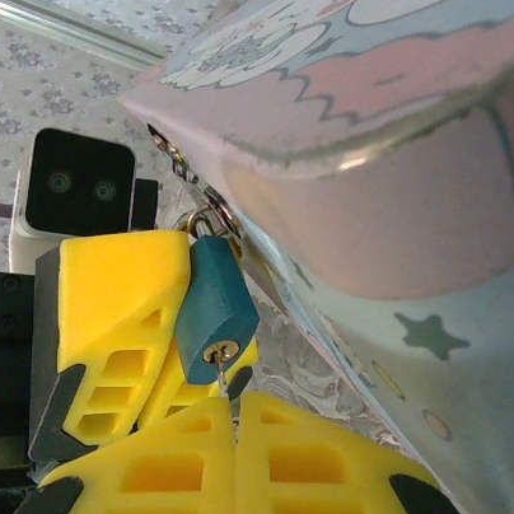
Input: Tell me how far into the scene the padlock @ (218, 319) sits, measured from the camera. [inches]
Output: 4 inches.
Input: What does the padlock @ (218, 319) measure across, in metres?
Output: 0.02 metres.
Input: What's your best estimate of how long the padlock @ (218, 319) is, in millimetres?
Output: 32 millimetres.
